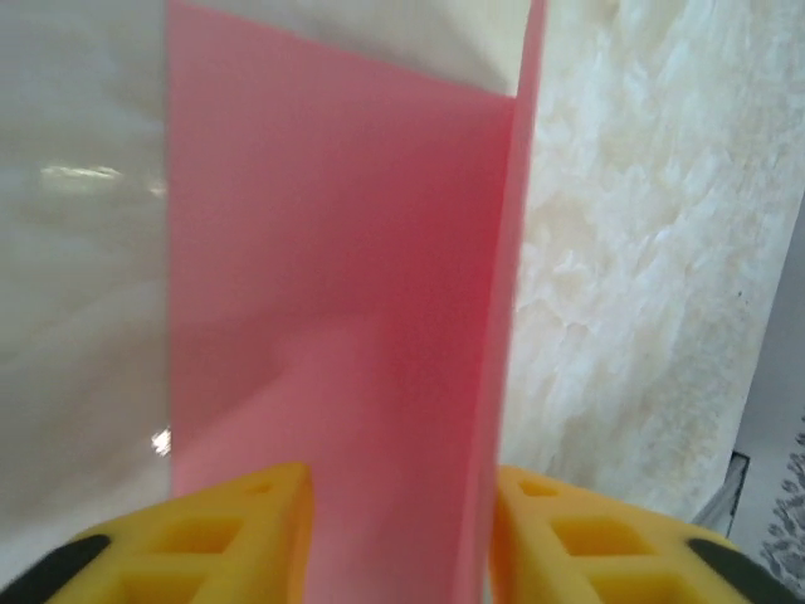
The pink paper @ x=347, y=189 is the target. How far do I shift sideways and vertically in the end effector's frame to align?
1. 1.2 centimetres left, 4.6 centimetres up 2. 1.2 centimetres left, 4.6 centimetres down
1. 1.2 centimetres left, 4.6 centimetres up
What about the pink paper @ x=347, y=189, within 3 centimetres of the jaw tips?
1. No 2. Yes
1. No
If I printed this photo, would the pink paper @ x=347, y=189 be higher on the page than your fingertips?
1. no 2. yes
2. yes
